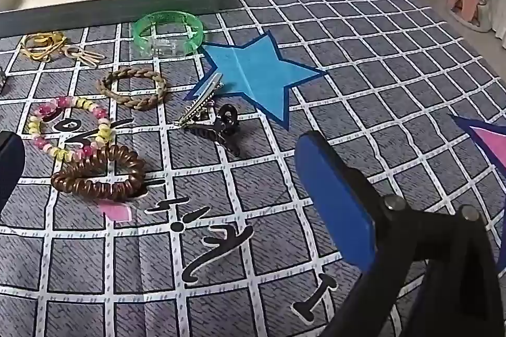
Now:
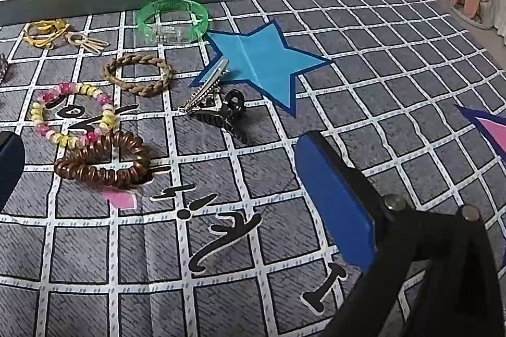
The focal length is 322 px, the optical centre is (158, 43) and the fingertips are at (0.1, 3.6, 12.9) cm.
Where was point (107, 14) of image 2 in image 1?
[103, 26]
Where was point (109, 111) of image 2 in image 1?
[105, 125]
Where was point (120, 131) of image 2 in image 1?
[115, 145]
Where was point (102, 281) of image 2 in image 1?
[99, 291]
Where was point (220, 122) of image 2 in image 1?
[214, 135]
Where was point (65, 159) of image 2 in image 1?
[62, 173]
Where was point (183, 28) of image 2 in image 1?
[178, 41]
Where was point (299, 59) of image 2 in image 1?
[294, 71]
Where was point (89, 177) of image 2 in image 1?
[85, 190]
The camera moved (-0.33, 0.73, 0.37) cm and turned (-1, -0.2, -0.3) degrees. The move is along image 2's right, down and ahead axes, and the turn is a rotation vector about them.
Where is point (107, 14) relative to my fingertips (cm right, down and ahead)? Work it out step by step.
In image 1: (103, 26)
Lens distortion: small
With the camera's turn undone = (103, 26) rotated by (1, 0.2, 0.3) degrees = (104, 20)
Disparity in y = 20 - 14 = 6 px, too small to triangulate
Depth by eye ~ 37.1 cm
Right of the camera = (x - centre x) * depth / focal length = (107 - 158) * 37.1 / 322 = -5.9 cm
Down from the camera = (y - centre y) * depth / focal length = (14 - 43) * 37.1 / 322 = -3.3 cm
Offset = (right, down, depth) - fingertips = (-5.9, -3.3, 37.1) - (0.1, 3.6, 12.9) = (-6.0, -6.9, 24.2) cm
Is that point where the fingertips would close? no
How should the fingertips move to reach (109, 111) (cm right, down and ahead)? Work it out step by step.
In image 1: (105, 125)
Lens distortion: small
With the camera's turn undone = (105, 125) rotated by (1, 0.2, 0.3) degrees = (106, 119)
Disparity in y = 119 - 111 = 8 px, too small to triangulate
Depth by eye ~ 23.2 cm
Right of the camera ~ -3.6 cm
Down from the camera ~ 5.1 cm
Offset = (right, down, depth) - fingertips = (-3.6, 5.1, 23.2) - (0.1, 3.6, 12.9) = (-3.7, 1.5, 10.3) cm
Is that point where the fingertips would close? no
